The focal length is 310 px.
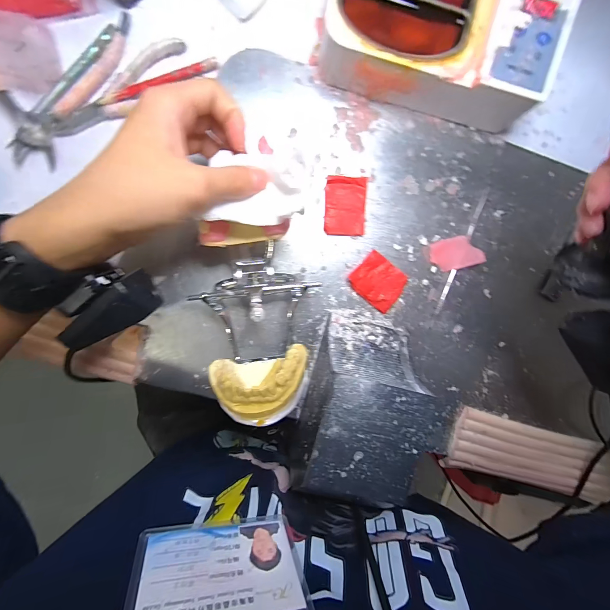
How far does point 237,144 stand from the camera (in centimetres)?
21.6

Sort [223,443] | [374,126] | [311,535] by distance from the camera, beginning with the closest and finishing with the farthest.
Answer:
[311,535] < [374,126] < [223,443]

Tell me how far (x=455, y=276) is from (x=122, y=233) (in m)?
0.289

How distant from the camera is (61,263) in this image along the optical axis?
0.579ft

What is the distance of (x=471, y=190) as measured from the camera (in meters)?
0.312

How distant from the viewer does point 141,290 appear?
210mm

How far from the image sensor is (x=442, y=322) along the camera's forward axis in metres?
0.321

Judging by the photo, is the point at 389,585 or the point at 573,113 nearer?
the point at 389,585

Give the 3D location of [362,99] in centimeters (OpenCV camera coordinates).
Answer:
(5.5, -19.3, 29.4)

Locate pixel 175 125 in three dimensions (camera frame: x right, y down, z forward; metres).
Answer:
(-0.076, -0.105, 0.184)

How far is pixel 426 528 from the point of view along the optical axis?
25.9 centimetres

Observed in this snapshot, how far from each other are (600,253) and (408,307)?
0.147 metres

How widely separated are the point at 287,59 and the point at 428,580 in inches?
16.92

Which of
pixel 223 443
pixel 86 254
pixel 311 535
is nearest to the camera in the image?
pixel 86 254

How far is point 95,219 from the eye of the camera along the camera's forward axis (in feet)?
0.573

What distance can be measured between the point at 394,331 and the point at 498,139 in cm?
22.0

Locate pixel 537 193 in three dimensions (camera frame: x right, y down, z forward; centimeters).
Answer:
(24.0, -11.5, 32.2)

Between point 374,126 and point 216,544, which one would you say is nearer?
point 216,544

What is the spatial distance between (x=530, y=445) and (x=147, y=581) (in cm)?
37.2

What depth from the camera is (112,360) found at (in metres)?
0.287

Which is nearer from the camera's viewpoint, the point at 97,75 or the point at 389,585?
the point at 389,585

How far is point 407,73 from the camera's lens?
0.852 ft
